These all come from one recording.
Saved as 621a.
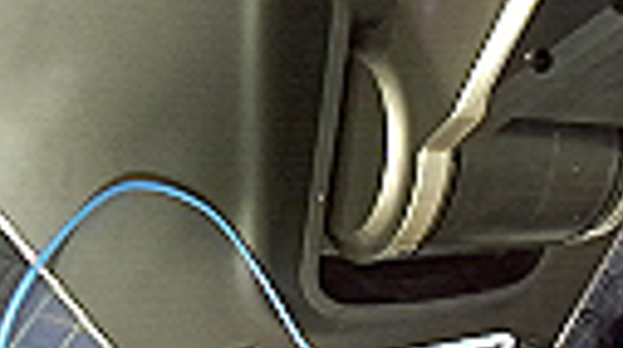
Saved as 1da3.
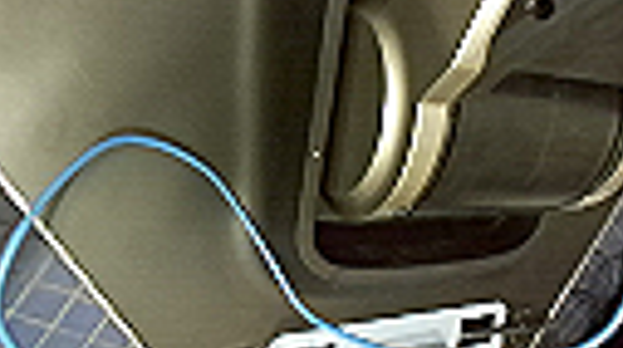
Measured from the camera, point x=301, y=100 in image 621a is 0.243 metres away.
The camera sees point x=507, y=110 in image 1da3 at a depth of 0.213 metres.
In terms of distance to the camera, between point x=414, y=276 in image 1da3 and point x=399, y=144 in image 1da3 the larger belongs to point x=414, y=276 in image 1da3.
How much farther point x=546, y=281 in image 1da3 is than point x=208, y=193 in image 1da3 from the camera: 0.139 metres.
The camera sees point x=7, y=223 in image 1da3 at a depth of 0.510 metres.
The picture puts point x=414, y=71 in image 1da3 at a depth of 0.201 metres.
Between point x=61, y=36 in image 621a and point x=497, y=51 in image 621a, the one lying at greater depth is point x=61, y=36 in image 621a.
